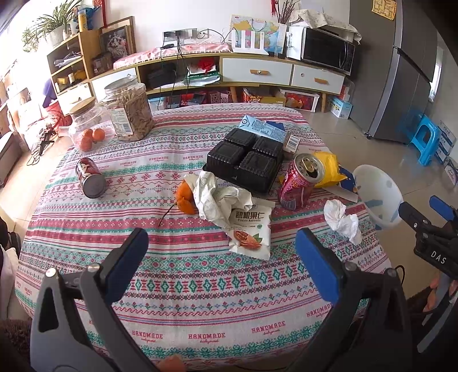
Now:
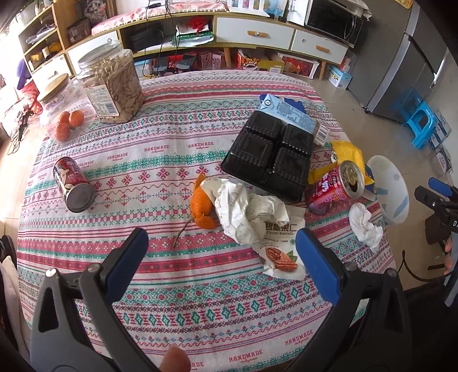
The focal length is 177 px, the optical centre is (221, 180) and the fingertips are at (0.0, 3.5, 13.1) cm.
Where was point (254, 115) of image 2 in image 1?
[232, 131]
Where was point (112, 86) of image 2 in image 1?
[129, 110]
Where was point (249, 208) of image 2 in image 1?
[217, 191]
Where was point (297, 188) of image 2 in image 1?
[261, 179]
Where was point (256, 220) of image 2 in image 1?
[222, 200]
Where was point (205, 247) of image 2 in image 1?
[183, 228]
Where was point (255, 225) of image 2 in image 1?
[221, 204]
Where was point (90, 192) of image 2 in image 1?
[102, 185]
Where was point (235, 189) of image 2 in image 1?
[205, 175]
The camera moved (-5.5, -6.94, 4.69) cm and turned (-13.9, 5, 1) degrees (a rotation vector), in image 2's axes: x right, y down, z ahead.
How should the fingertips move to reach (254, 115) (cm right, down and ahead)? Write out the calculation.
In image 1: (232, 131)
Lens distortion: small
With the camera's turn undone = (232, 131) rotated by (13.9, -5, -1) degrees = (215, 80)
Parallax in x = 215 - 254 = -39 px
Pixels from centre = 215 - 221 = -6 px
Depth = (focal length × move right - pixels from centre × move ahead) / parallax = (177 × (-5.5) - (-6) × 4.69) / (-39) = (-973.5 - (-28.14)) / (-39) = -945.36 / (-39) = 24.2 cm
Right of the camera ≈ 4.8 cm
Down from the camera ≈ -9.4 cm
From the fingertips = (right, down, depth) - fingertips = (4.8, -9.4, 24.2) - (0.0, 3.5, 13.1) = (4.8, -12.9, 11.1) cm
If I closed now, would that point be between the fingertips? no
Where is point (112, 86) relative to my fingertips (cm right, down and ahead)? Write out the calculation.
In image 1: (129, 110)
Lens distortion: too large to triangulate
Estimated depth ≈ 21.5 cm
Right of the camera ≈ -17.6 cm
Down from the camera ≈ -15.2 cm
From the fingertips = (right, down, depth) - fingertips = (-17.6, -15.2, 21.5) - (0.0, 3.5, 13.1) = (-17.6, -18.7, 8.4) cm
If I closed now, would that point be between the fingertips? no
